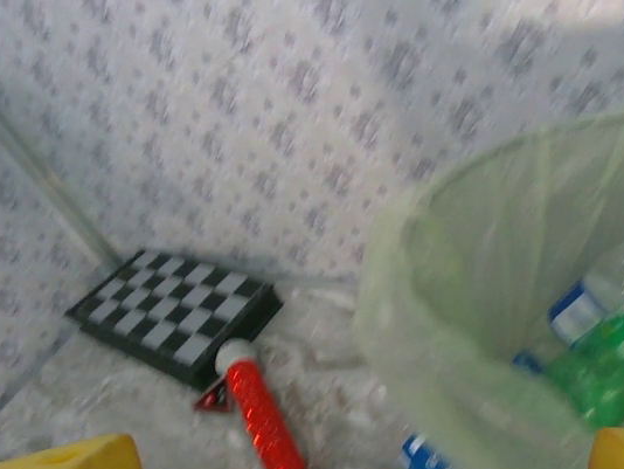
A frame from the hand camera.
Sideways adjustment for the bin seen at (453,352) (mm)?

right: 36 mm

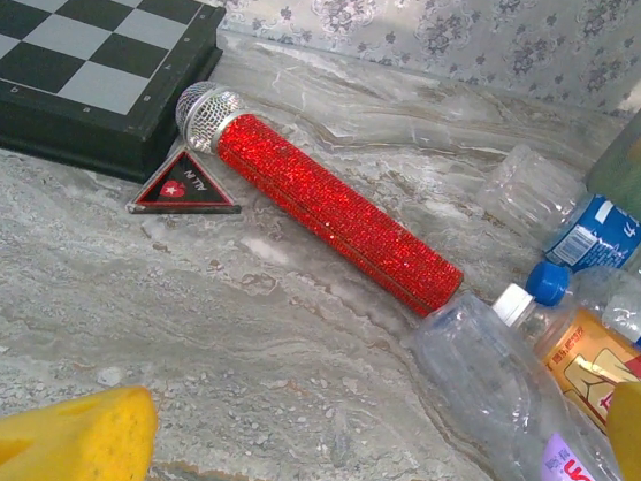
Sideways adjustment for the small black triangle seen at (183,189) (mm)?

left: 129 mm

